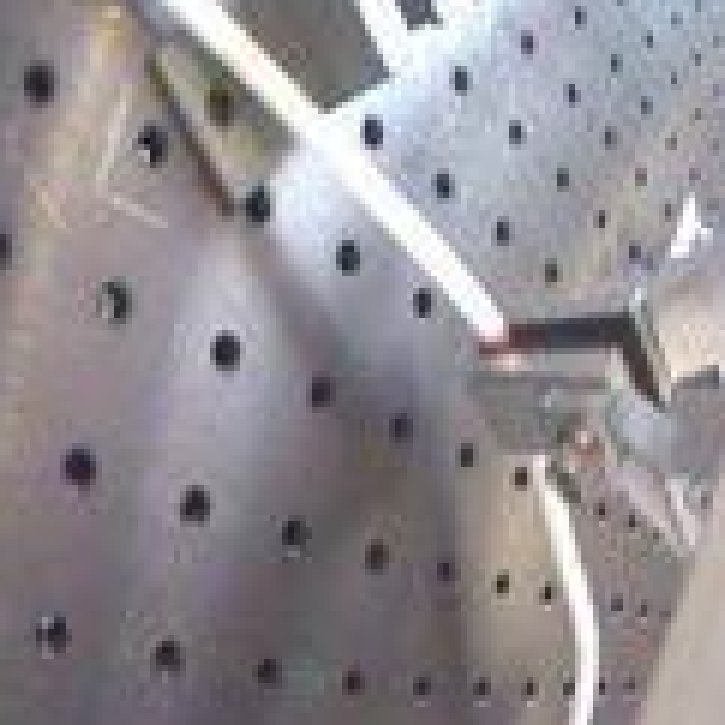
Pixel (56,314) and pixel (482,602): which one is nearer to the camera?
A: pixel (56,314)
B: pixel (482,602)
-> A
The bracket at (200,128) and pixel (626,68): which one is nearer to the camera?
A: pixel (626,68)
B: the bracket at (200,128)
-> B
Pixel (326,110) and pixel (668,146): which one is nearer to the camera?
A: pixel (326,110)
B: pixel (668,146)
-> A
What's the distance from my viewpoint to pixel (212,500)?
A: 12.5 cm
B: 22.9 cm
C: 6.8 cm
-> A
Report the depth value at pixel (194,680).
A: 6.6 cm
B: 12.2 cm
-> B
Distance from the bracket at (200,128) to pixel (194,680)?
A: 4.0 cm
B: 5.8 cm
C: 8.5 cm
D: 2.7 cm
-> C
